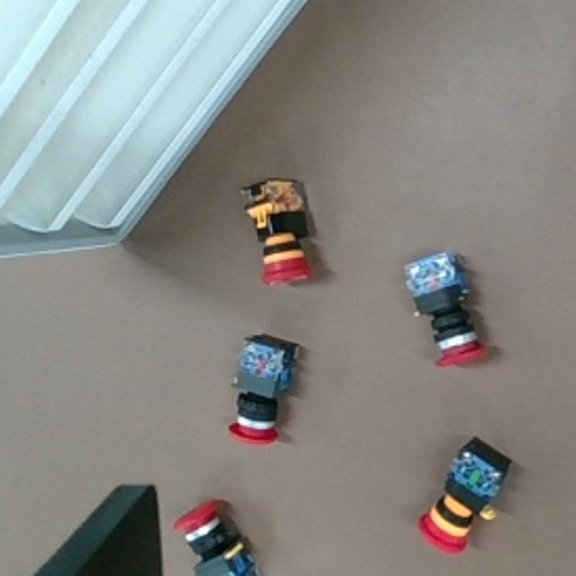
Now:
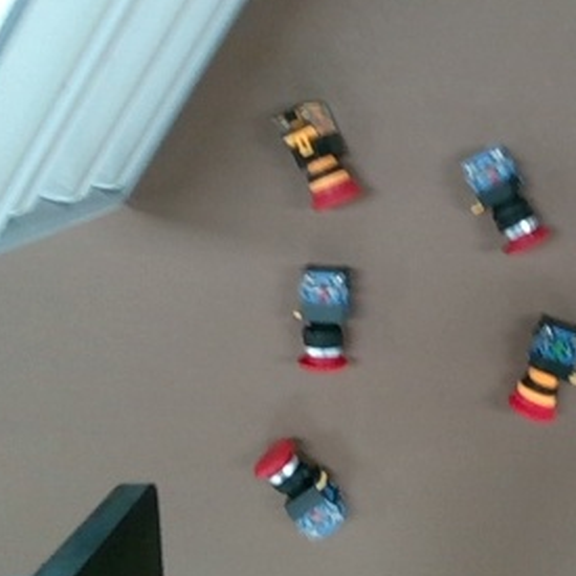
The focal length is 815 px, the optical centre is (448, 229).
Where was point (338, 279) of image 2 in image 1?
[279, 355]
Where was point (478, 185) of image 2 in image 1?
[417, 288]
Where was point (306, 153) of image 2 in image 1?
[263, 228]
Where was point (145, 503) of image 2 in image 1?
on the gripper
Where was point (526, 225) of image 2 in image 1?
[461, 339]
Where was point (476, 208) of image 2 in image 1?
[416, 311]
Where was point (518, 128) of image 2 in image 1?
[477, 238]
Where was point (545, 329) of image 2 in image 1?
[464, 455]
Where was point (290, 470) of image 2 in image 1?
[204, 531]
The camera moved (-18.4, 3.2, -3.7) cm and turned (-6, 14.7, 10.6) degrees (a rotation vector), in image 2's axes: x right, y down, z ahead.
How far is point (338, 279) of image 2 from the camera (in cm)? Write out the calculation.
Match in image 1: (279, 355)
Lens distortion: small
With the camera's turn undone = (279, 355) rotated by (6, -14.7, -10.6) degrees = (69, 327)
Shift in x = 69 - 338 = -269 px
Pixels from centre = 69 - 448 = -379 px
Depth = (focal length * move right - pixels from centre * move ahead) / shift = (815 * (-18.4) - (-379) * (-3.7)) / (-269) = (-14996 - 1402.3) / (-269) = -16398.3 / (-269) = 61.0 cm
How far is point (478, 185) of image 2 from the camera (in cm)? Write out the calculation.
Match in image 1: (417, 288)
Lens distortion: small
With the camera's turn undone = (417, 288) rotated by (6, -14.7, -10.6) degrees = (206, 228)
Shift in x = 206 - 478 = -272 px
Pixels from centre = 206 - 448 = -242 px
Depth = (focal length * move right - pixels from centre * move ahead) / shift = (815 * (-18.4) - (-242) * (-3.7)) / (-272) = (-14996 - 895.4) / (-272) = -15891.4 / (-272) = 58.4 cm
